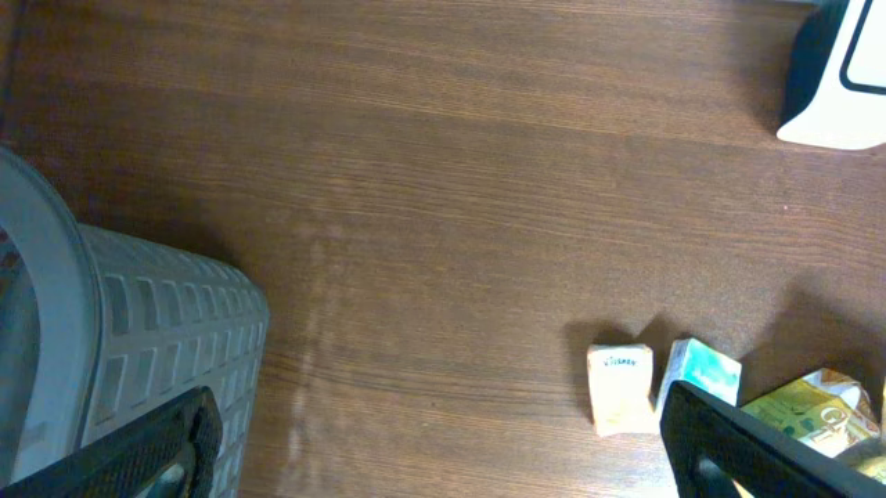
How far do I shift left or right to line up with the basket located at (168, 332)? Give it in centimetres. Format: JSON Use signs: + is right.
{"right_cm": -15.0}
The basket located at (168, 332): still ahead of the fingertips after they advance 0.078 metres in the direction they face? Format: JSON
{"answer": true}
